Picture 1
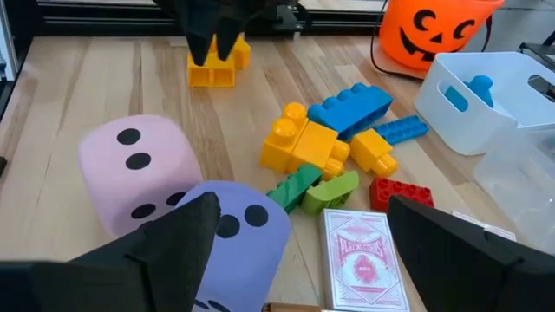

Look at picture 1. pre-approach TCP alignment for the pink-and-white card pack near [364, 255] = Right by 7cm; down by 12cm
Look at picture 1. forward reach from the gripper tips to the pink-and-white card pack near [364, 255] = 11cm
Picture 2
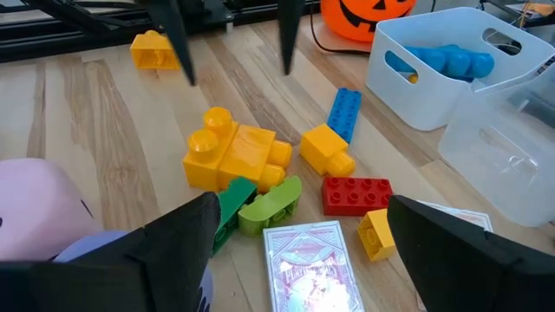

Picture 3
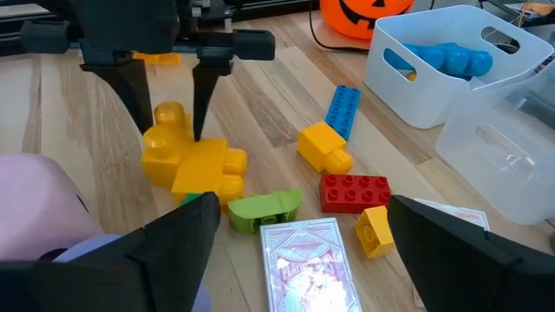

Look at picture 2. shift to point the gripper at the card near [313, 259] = Right by 2cm; down by 10cm
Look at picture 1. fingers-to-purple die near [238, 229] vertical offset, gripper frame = Down by 5cm
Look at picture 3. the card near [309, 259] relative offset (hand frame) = Right by 1cm; down by 10cm; forward by 8cm
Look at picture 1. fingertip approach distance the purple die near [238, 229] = 6cm
